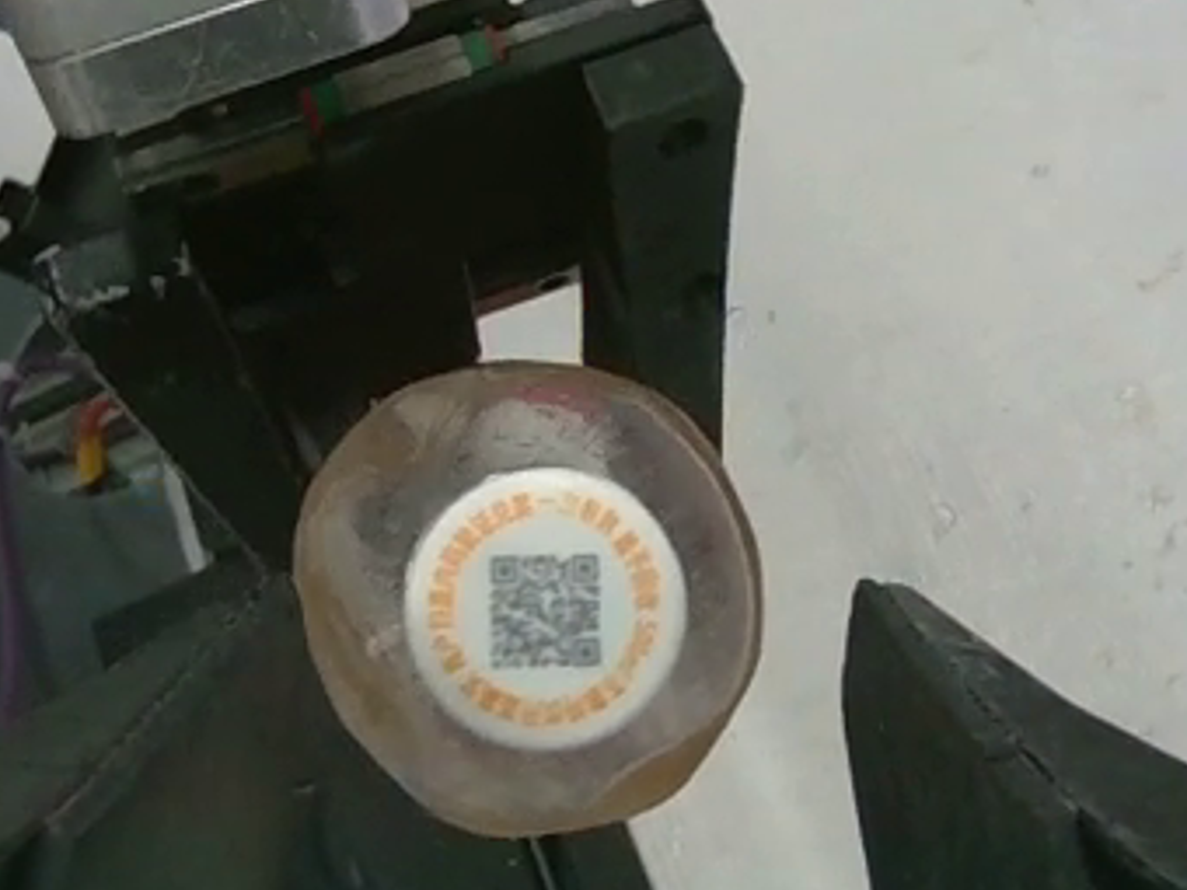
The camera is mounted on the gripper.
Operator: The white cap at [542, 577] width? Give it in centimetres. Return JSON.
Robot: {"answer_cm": 2.8}
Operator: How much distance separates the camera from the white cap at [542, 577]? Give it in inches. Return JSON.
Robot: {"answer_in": 6.0}
